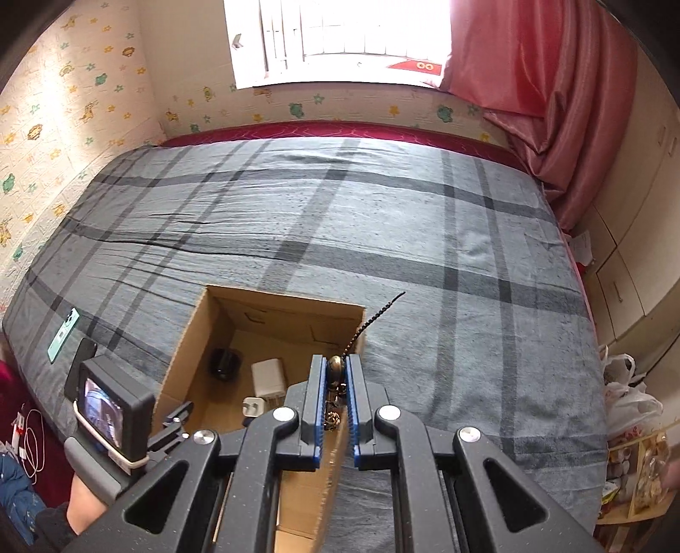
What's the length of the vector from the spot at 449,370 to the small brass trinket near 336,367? 295 mm.
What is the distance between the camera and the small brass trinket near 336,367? 118 mm.
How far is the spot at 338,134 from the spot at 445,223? 668 mm.
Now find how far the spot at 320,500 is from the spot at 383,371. 202 mm.
